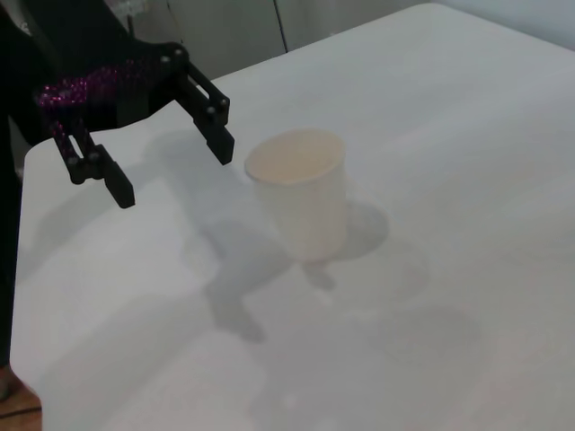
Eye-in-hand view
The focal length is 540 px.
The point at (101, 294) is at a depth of 43.0 cm.
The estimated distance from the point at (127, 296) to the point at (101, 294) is 2.3 cm.
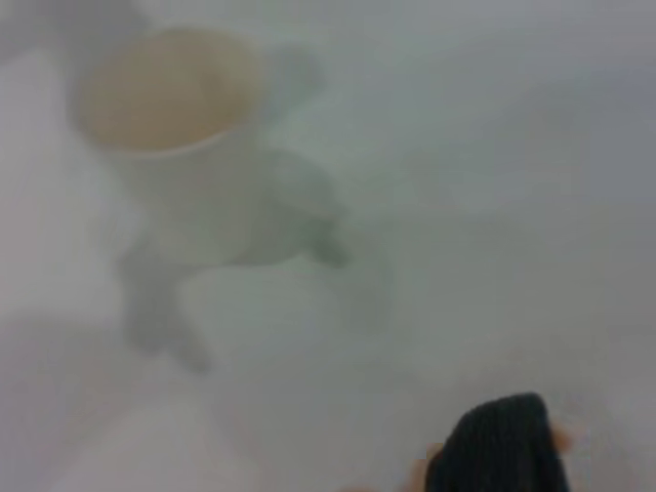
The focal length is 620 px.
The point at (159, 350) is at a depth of 26.4 cm.
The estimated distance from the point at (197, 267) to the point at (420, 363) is 11.1 cm.
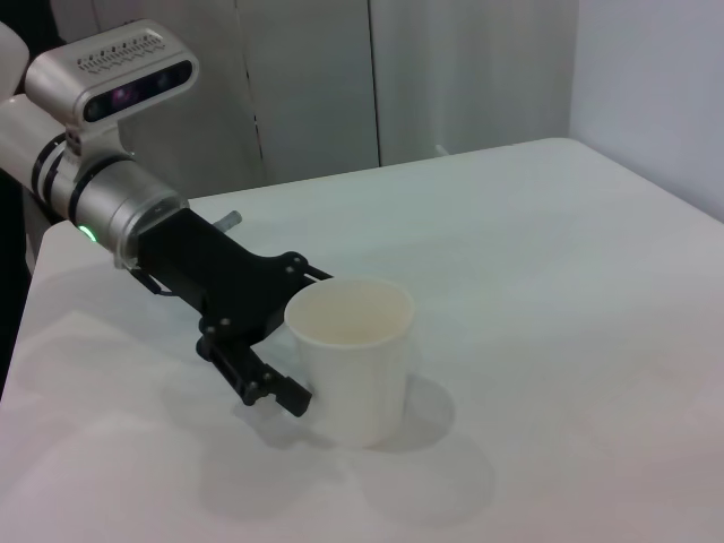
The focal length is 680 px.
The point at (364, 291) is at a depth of 39.9 cm.
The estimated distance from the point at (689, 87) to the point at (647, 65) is 5.9 cm.
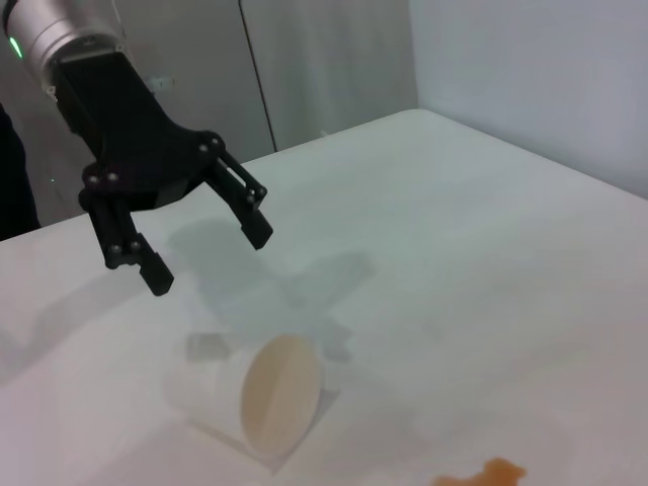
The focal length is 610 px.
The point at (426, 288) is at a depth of 49.2 cm.
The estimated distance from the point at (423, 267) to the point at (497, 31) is 30.2 cm.
